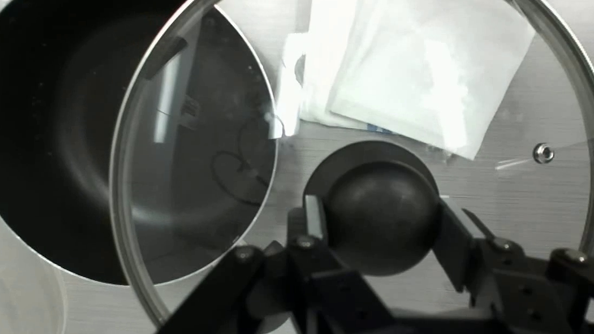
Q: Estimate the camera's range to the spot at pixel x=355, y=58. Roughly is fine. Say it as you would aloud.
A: thirty-six centimetres
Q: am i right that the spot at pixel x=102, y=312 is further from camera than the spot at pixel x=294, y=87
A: yes
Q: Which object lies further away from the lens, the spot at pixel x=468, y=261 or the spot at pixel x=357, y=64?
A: the spot at pixel x=357, y=64
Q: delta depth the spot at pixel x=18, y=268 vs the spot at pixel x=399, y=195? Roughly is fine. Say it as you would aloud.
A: thirty centimetres
